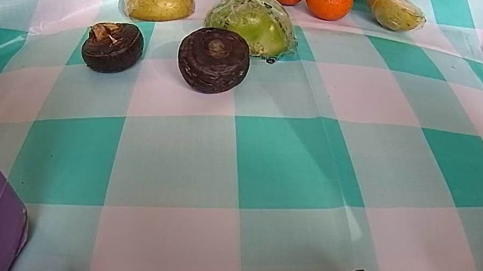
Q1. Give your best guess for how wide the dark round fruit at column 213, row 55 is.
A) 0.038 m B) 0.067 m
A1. A

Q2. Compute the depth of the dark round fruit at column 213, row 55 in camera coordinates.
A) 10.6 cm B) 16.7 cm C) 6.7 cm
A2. B

